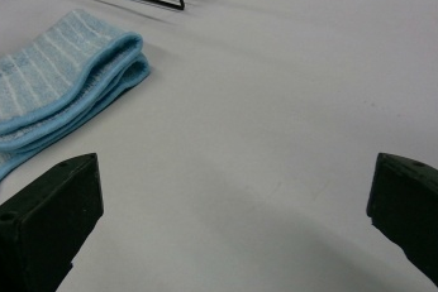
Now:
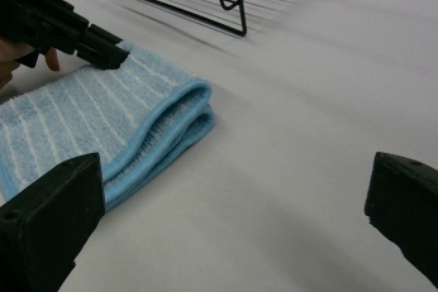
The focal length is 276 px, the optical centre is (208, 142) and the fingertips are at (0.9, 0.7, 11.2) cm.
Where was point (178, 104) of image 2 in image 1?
[116, 54]
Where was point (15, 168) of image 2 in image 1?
out of view
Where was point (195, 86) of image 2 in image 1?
[128, 38]
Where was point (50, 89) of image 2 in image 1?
[12, 55]
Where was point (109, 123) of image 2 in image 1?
[60, 73]
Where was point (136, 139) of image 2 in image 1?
[79, 79]
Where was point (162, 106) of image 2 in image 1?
[100, 53]
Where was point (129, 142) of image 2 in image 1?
[74, 82]
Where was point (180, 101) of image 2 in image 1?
[118, 52]
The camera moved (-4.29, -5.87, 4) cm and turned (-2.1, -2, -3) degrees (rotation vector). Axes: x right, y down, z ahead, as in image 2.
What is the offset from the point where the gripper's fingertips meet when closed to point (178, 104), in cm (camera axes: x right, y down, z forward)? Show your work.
Match in image 1: (116, 54)
Lens distortion: small
Corrected for the turn = (116, 54) rotated by (2.1, 2, 3) degrees = (130, 39)
Disparity in y = 39 - 104 = -65 px
Pixels from centre = 39 - 142 = -103 px
Depth = (focal length · move down - pixels from centre · move ahead) / disparity = (276 · (-5.87) - (-103) · 4) / (-65) = (-1620.12 - (-412)) / (-65) = -1208.12 / (-65) = 18.6 cm
Right of the camera = (x - centre x) · depth / focal length = (178 - 208) · 18.6 / 276 = -2.0 cm
Down from the camera = (y - centre y) · depth / focal length = (104 - 142) · 18.6 / 276 = -2.6 cm
Offset = (right, down, depth) - fingertips = (-2.0, -2.6, 18.6) - (0.9, 0.7, 11.2) = (-2.9, -3.3, 7.4) cm
Between the fingers? no
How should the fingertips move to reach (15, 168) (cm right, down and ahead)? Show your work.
Match in image 1: out of view, so can't triangulate
Estimated depth ≈ 18.3 cm
Right of the camera = (x - centre x) · depth / focal length = (15 - 208) · 18.3 / 276 = -12.8 cm
Down from the camera = (y - centre y) · depth / focal length = (168 - 142) · 18.3 / 276 = 1.7 cm
Offset = (right, down, depth) - fingertips = (-12.8, 1.7, 18.3) - (0.9, 0.7, 11.2) = (-13.7, 1.0, 7.1) cm
Between the fingers? no
